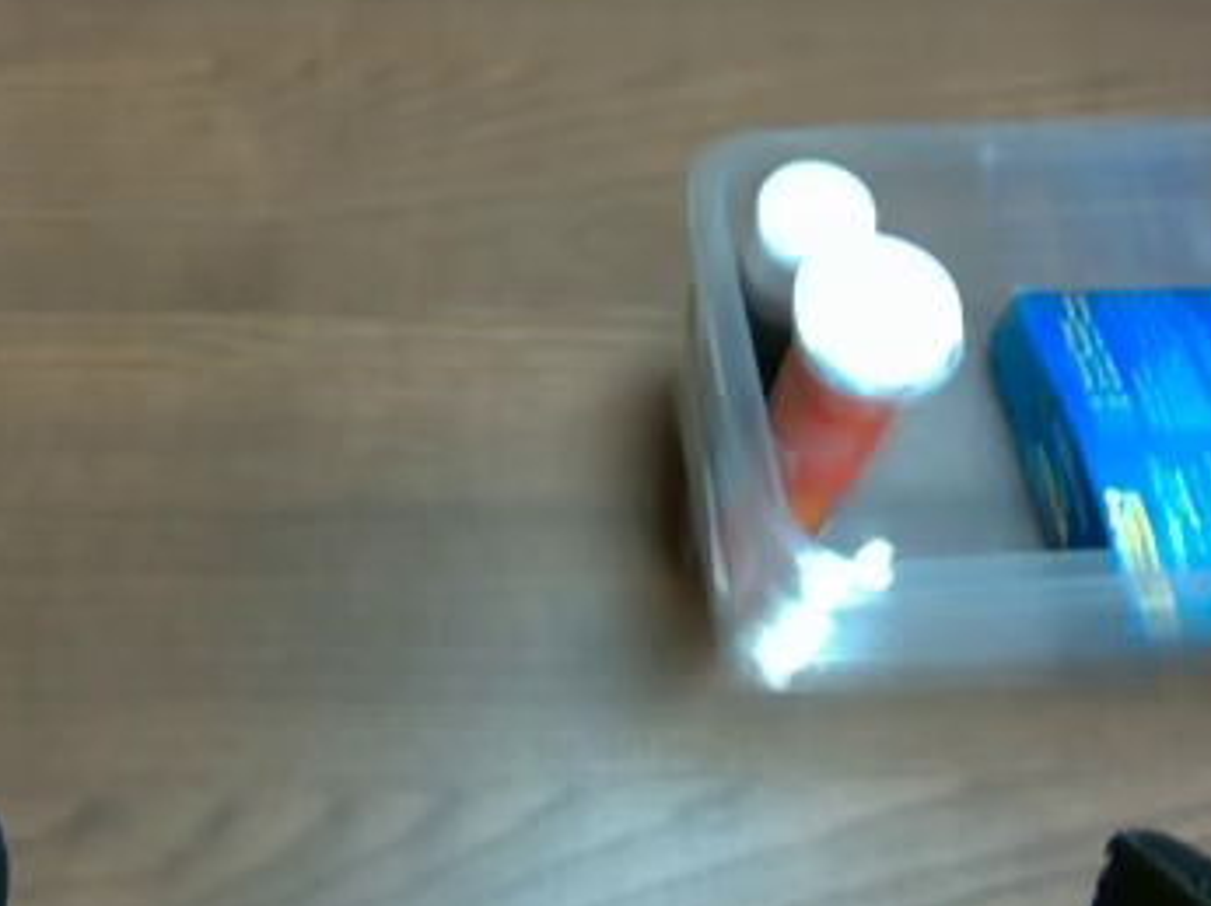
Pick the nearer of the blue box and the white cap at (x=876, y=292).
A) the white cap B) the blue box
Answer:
A
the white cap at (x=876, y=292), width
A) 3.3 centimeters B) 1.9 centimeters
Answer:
A
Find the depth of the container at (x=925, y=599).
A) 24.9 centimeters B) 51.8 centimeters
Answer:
A
